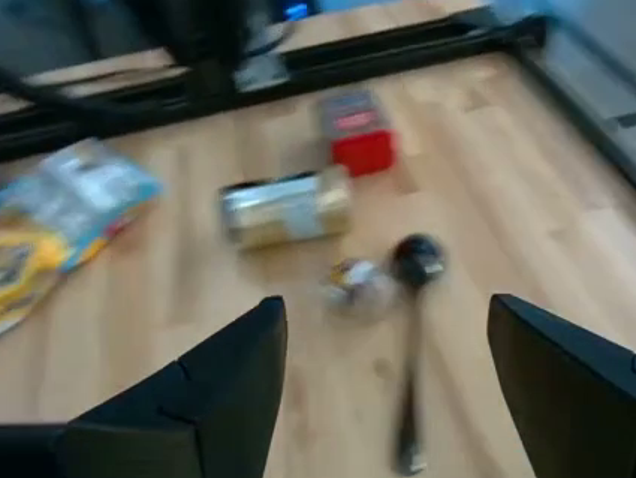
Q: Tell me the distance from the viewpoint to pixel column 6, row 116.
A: about 60.3 cm
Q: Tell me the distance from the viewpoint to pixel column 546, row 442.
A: about 8.0 cm
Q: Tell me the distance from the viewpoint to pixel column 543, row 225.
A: about 42.7 cm
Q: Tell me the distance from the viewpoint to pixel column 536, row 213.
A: about 43.7 cm
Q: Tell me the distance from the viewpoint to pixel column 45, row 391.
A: about 38.8 cm
